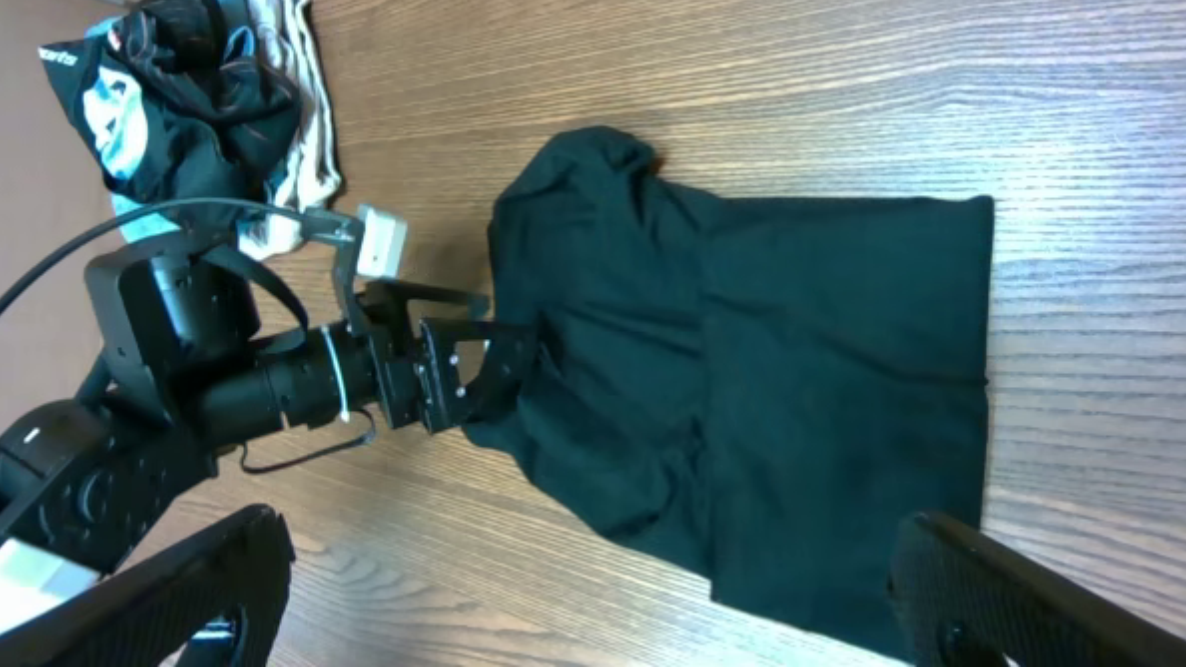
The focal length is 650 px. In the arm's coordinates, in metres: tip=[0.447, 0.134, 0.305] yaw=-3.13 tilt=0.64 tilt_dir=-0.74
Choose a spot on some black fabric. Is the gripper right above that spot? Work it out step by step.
Black fabric: at (747, 418)
Where the gripper would land: (855, 365)
Gap right in the image ≈ -0.060 m
Gap up in the image ≈ -0.035 m
Image right, in the arm's axes = (cos(yaw), sin(yaw)) = (cos(-3.13), sin(-3.13)) = (-1.000, -0.012)
Image up, in the arm's axes = (-sin(yaw), cos(yaw)) = (0.012, -1.000)
Move = gap right * image right + gap up * image up = -0.060 * (-1.000, -0.012) + (-0.035) * (0.012, -1.000) = (0.060, 0.036) m
New position = tip + move = (0.447, 0.134) + (0.060, 0.036) = (0.507, 0.170) m
Distance to move = sqrt(0.060^2 + 0.036^2) = 0.070 m
Lined up (within 0.02 m)? 0.070 >= 0.02, so no
